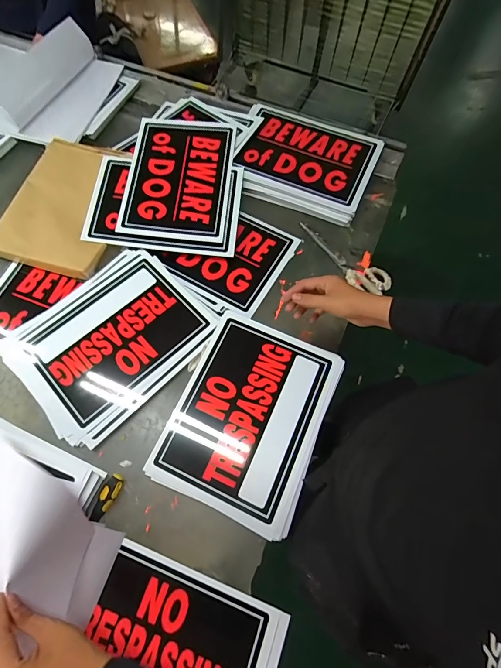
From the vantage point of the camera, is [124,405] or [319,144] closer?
[124,405]

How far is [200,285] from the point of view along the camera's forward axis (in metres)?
0.790

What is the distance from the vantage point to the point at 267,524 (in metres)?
0.583

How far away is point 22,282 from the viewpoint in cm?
76.0

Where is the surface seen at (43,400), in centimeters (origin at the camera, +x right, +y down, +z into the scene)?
(-40.7, 13.2, 64.2)

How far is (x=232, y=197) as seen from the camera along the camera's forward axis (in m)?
0.878

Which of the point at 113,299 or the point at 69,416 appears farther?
the point at 113,299

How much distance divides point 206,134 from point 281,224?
315 mm

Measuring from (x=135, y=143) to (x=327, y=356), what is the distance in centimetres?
74.3

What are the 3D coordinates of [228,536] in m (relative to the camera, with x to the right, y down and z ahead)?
(-0.040, 0.357, 0.592)

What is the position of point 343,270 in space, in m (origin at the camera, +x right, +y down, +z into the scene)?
(0.209, -0.142, 0.824)

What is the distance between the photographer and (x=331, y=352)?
722 millimetres

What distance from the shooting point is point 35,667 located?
0.318 meters

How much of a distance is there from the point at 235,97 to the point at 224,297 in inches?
25.49

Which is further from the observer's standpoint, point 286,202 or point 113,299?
point 286,202

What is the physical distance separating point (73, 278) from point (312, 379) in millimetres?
580

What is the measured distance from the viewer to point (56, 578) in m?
0.462

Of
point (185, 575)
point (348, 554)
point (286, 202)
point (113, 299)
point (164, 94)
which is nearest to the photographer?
point (348, 554)

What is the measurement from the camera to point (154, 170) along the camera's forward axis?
870mm

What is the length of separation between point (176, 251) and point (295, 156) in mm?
401

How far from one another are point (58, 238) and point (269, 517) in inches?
29.40

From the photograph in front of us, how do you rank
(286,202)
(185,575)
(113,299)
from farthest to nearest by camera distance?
(286,202), (113,299), (185,575)

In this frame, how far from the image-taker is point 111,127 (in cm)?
100.6
